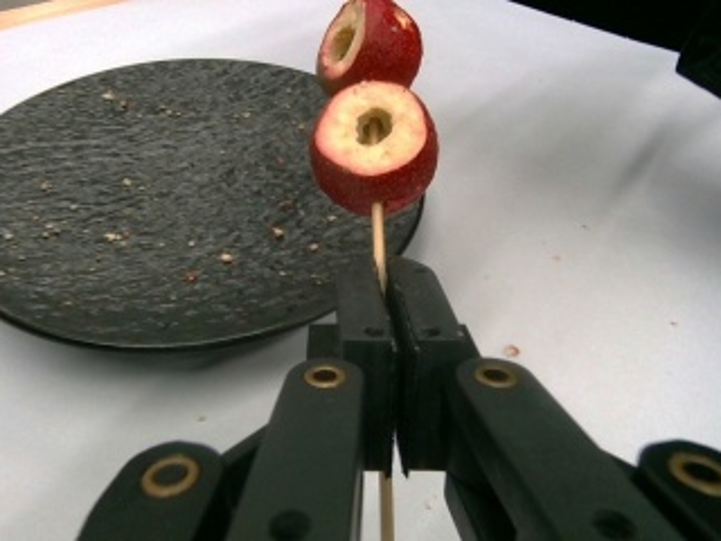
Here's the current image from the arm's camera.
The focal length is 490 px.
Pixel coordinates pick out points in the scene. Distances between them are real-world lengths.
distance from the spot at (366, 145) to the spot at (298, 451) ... 63 mm
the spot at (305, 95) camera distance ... 280 mm
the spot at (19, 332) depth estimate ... 175 mm
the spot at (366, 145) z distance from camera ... 99 mm
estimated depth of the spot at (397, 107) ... 96 mm
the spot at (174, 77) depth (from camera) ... 277 mm
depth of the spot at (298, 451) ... 56 mm
